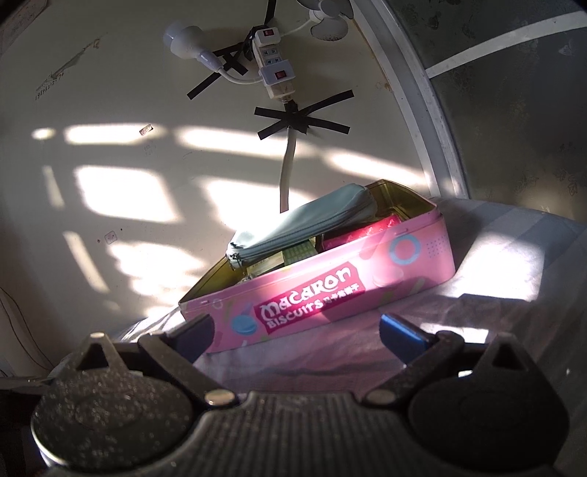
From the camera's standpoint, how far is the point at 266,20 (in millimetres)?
462

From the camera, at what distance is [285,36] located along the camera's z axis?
1.594 ft

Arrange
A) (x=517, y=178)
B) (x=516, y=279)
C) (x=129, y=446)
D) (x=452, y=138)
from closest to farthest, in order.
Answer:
(x=129, y=446), (x=516, y=279), (x=517, y=178), (x=452, y=138)

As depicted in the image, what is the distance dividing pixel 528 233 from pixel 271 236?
34.2 centimetres

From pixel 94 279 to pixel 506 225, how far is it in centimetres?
84.4

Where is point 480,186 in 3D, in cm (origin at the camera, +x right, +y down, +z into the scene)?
(41.2, -15.2, 51.3)

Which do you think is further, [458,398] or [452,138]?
[452,138]

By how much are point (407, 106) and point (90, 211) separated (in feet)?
2.62

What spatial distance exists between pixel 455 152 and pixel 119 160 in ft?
2.55

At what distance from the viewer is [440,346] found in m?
0.08

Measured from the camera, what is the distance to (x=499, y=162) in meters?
0.42

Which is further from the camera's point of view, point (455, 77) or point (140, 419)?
point (455, 77)

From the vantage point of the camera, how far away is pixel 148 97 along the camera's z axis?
47.4 cm

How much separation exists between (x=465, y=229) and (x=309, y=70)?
477mm

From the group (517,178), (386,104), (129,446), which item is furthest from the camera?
(386,104)

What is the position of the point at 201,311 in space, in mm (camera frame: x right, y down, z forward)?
(-109, 64, 283)

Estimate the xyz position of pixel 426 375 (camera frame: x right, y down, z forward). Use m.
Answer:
(0.035, 0.034, 0.065)

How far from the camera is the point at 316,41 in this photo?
50.0 centimetres

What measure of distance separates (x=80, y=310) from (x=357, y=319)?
0.75 metres

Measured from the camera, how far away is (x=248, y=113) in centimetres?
52.6

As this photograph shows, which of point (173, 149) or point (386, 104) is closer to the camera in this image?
point (173, 149)

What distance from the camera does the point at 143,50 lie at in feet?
1.43

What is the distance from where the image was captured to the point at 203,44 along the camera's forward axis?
41.6 cm
